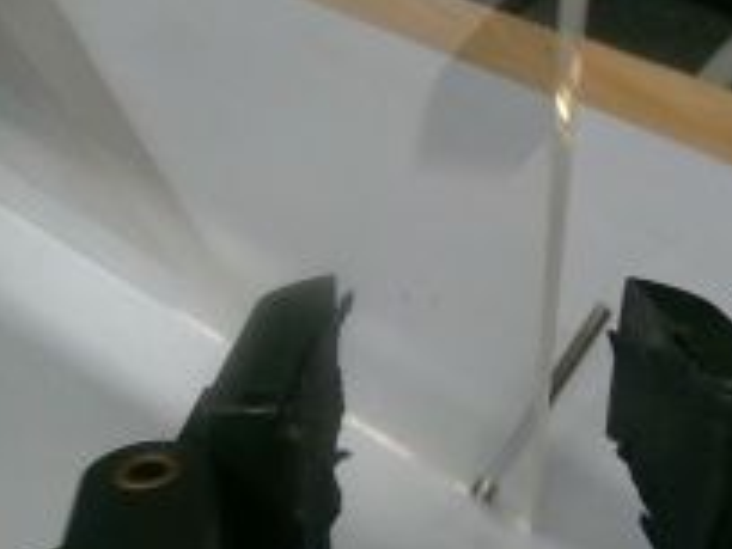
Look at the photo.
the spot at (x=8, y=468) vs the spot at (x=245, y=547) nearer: The spot at (x=245, y=547).
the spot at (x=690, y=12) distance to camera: 171.5 cm.
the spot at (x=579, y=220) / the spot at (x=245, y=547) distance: 26.1 cm.
